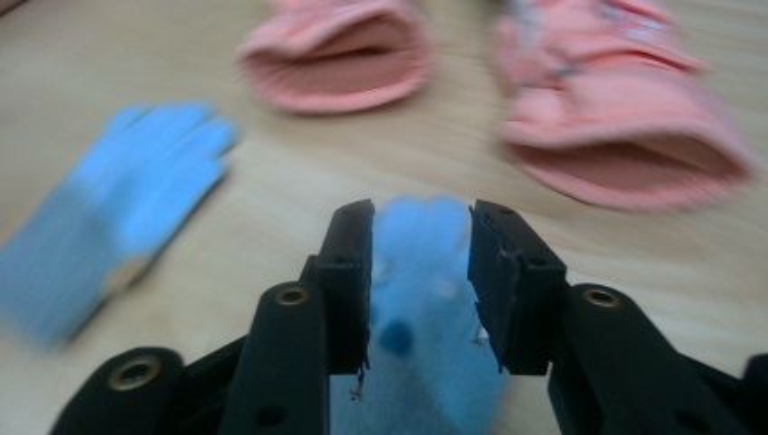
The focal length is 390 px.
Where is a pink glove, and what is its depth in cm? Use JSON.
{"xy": [334, 58], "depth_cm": 20.2}
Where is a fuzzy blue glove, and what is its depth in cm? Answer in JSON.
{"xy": [107, 218], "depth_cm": 17.6}
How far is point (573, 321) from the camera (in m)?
0.064
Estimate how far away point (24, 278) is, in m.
0.159
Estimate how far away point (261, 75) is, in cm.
20.5
